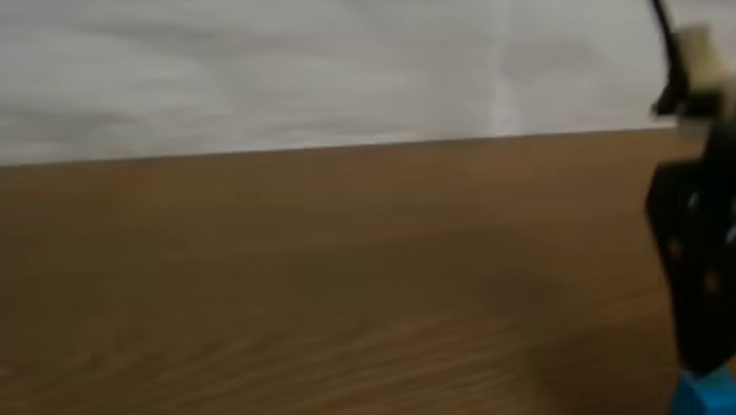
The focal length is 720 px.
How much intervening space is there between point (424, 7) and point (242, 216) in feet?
0.785

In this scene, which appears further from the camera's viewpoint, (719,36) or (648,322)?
(719,36)

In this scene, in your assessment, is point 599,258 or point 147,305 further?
point 599,258

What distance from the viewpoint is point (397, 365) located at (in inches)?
15.47

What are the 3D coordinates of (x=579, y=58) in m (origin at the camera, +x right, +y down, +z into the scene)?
(0.200, -0.140, 0.665)

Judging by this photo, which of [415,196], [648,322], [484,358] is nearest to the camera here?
[484,358]

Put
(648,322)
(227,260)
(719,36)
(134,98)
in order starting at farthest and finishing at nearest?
(719,36)
(134,98)
(227,260)
(648,322)

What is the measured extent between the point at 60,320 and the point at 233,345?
10.3 centimetres

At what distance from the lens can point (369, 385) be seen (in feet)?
1.240

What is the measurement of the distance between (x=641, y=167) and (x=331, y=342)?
1.194 feet

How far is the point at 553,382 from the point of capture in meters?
0.379

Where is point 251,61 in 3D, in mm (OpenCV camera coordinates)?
(-95, -122, 613)

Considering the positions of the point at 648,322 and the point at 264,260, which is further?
the point at 264,260

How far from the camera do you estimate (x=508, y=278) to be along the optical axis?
1.542 ft

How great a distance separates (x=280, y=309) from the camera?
1.435ft

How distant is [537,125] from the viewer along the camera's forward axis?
2.270 feet

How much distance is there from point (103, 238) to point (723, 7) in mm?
586

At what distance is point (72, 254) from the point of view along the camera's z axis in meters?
0.490

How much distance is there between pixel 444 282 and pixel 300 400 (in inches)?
5.40

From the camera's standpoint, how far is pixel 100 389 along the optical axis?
37.5 centimetres

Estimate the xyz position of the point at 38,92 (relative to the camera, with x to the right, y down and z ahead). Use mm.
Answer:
(-258, -91, 592)

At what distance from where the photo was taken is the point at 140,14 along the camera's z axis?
1.898ft

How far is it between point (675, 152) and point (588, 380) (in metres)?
0.364
